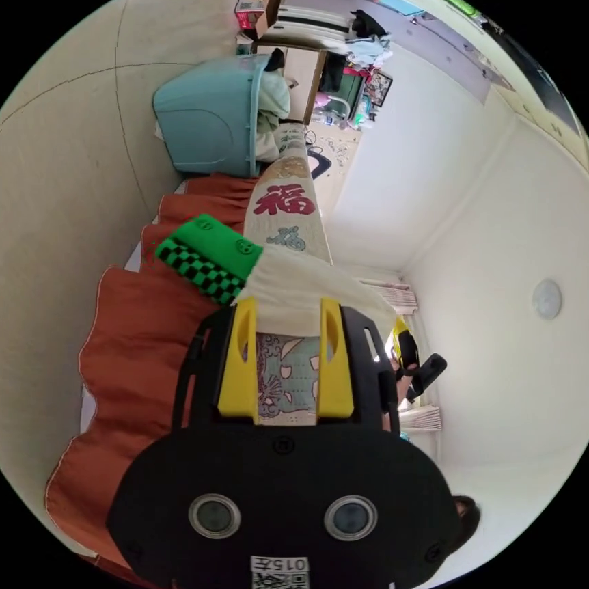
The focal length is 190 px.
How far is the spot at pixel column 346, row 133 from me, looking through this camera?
Somewhere near 1.439 m.
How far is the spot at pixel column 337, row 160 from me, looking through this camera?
Somewhere near 1.723 m.
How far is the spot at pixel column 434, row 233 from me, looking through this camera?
Somewhere near 2.581 m.
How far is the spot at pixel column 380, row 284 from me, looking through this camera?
Somewhere near 2.983 m.
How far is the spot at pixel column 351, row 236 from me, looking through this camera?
Somewhere near 2.735 m.
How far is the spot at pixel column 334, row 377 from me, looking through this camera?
Somewhere near 0.072 m.
